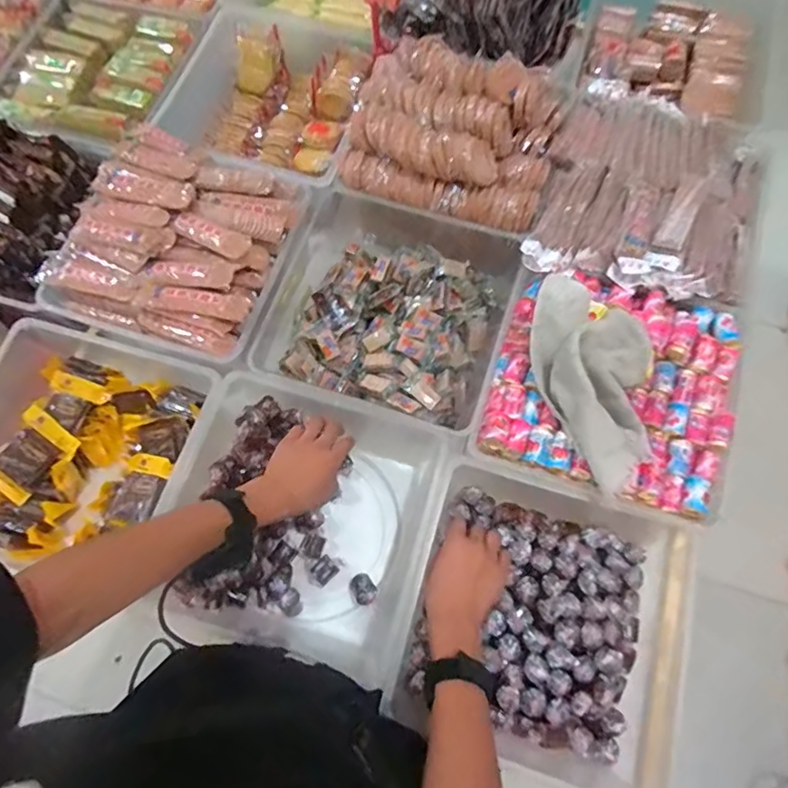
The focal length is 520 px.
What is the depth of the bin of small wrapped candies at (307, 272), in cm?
75.9
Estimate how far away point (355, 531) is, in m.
0.59
